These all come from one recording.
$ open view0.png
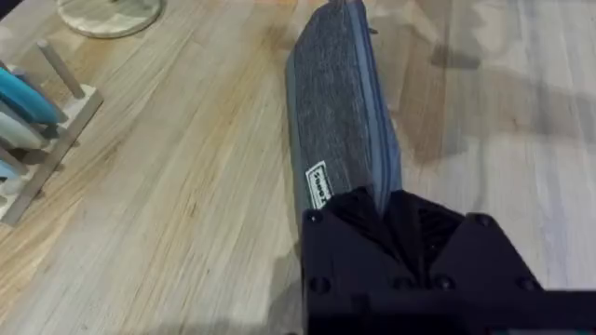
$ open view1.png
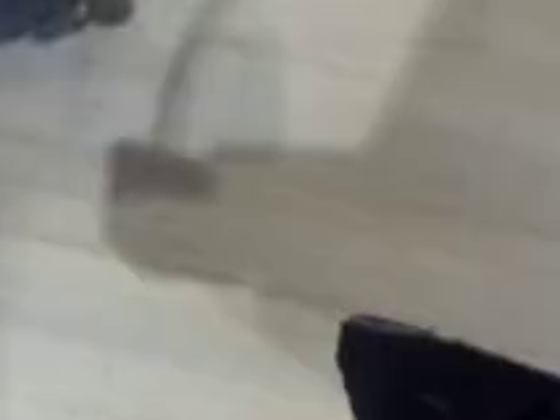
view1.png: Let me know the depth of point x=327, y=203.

36.9 centimetres.

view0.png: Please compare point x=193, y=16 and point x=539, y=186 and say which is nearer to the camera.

Point x=539, y=186.

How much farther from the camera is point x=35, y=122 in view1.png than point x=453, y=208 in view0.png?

7.4 centimetres.

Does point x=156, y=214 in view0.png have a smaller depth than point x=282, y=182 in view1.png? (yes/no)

Yes.

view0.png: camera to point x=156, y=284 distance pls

23.8 centimetres.

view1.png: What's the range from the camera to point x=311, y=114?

36.2 centimetres.

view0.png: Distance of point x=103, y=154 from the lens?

28.1 centimetres.

